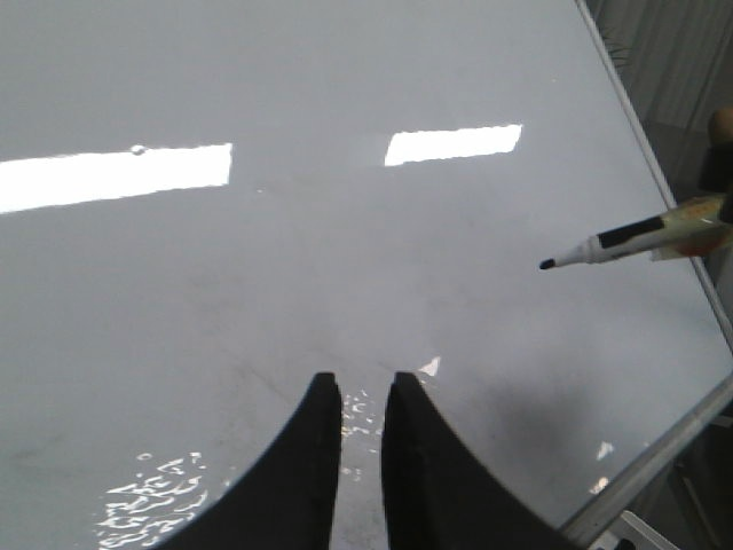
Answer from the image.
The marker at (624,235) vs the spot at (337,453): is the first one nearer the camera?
No
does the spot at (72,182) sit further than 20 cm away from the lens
Yes
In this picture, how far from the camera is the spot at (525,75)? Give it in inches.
The camera is 20.8 in from the spot at (525,75).
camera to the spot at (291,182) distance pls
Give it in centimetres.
That's 32.0 cm.
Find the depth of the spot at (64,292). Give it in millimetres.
Around 233 mm.
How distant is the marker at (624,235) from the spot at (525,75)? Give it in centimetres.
Looks like 30.2 cm.
